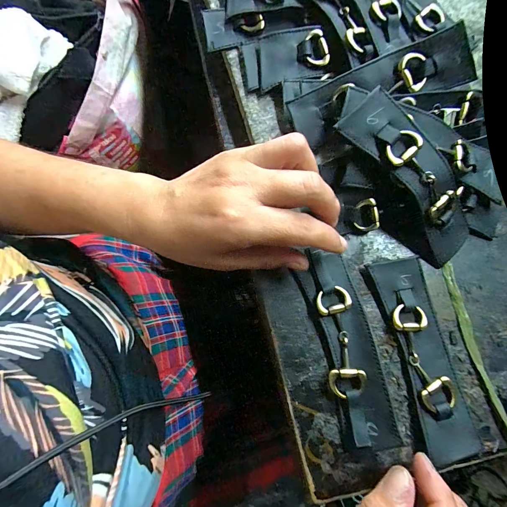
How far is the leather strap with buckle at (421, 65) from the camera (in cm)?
20.9
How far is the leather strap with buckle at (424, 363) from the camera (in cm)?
20.6
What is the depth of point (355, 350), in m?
0.198
